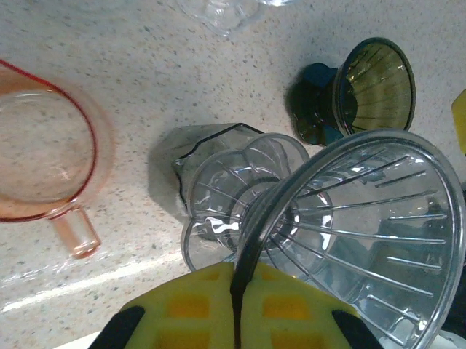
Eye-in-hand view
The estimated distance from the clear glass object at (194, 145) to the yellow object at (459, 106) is 20 cm.
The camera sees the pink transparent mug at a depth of 22 cm.
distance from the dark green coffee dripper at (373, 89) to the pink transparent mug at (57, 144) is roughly 31 cm
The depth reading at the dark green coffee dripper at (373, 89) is 30 cm.
